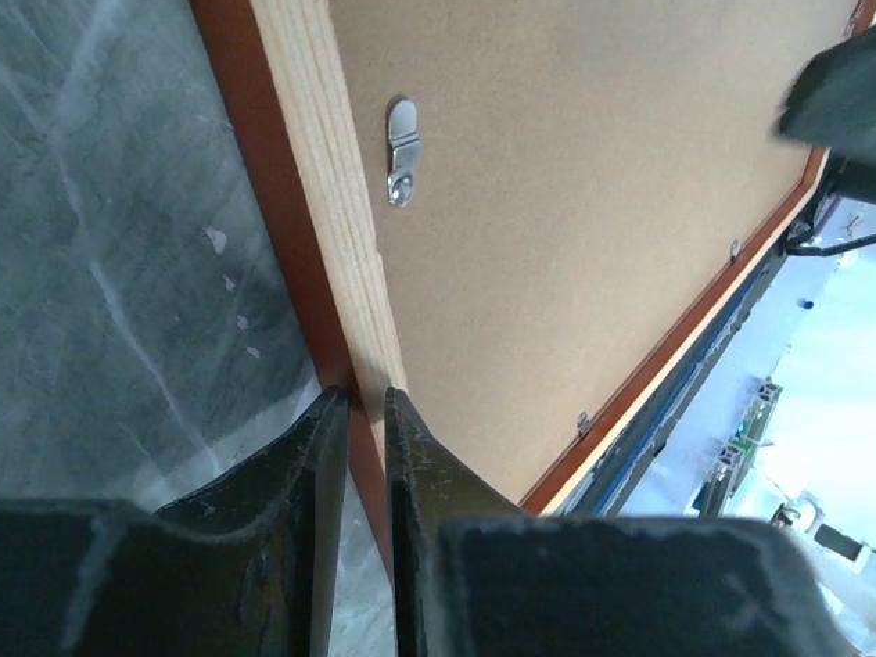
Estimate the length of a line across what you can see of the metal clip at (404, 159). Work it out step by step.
Real span ≈ 2.5 cm
Opposite edges: (403, 99), (405, 205)
Span in the image = √((405 − 403)² + (205 − 99)²) = 106 px
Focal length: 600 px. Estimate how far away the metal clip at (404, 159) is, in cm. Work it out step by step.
Distance = focal length × real span ÷ span in the image = 600 × 2.5 ÷ 106 = 14.2 cm
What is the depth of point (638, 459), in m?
0.45
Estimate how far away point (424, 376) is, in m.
0.18
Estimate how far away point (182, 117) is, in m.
0.10
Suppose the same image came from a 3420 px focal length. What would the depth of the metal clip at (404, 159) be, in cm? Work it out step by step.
Distance = focal length × real span ÷ span in the image = 3420 × 2.5 ÷ 106 = 80.7 cm
